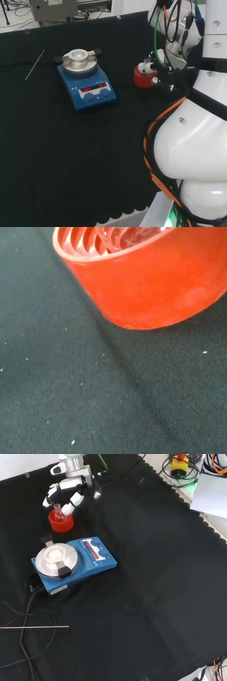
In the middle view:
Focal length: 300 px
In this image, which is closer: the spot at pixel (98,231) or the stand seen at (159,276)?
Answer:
The stand seen at (159,276)
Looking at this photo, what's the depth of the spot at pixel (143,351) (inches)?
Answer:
Around 6.0 inches
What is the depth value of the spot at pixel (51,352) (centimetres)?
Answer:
Around 18.4 centimetres
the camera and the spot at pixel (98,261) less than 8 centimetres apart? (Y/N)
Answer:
N
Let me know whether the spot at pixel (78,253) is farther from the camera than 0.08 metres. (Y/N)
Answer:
Y
